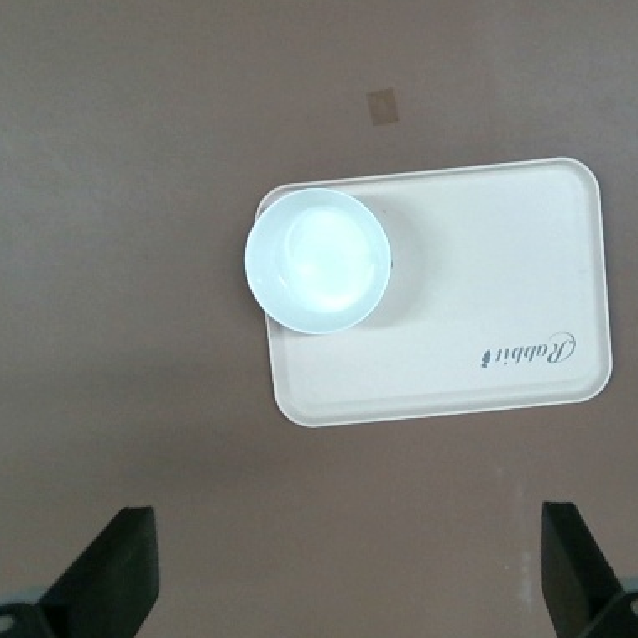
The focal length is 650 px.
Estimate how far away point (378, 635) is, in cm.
61.1
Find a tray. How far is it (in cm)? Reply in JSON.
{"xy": [506, 282], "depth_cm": 58.7}
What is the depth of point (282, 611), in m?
0.610
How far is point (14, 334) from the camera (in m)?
0.594
